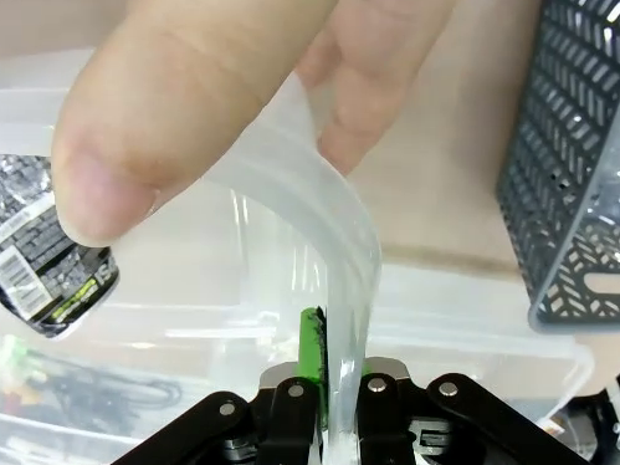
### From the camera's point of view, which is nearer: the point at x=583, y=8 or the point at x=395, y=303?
The point at x=583, y=8.

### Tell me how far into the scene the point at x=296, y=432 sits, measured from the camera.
0.094 m.

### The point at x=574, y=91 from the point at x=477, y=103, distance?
0.089 m.

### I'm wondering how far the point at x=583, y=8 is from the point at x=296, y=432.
0.245 m.

